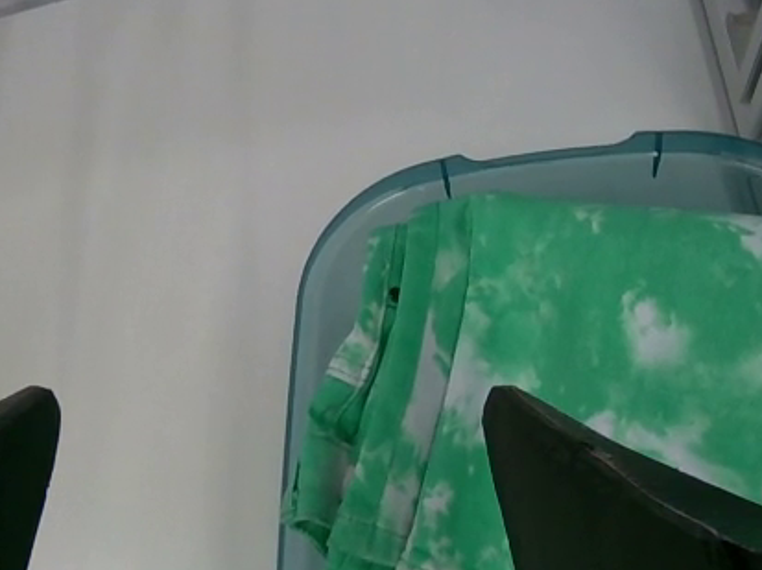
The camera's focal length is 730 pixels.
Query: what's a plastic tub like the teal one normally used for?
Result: holding or storing things
Query: what's the side-to-side gap from the fingers to the small green white-blotched cloth trousers near (583,351)
[inches]
Result: right: 5.1
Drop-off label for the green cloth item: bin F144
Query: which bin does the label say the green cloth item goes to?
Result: bin F144
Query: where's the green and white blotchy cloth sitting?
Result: The green and white cloth is in the teal plastic tub.
Query: After going 9 in forward, am I still short of the shallow teal plastic tub near (305,277)? Return a boolean.
Result: False
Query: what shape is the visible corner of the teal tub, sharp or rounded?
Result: rounded
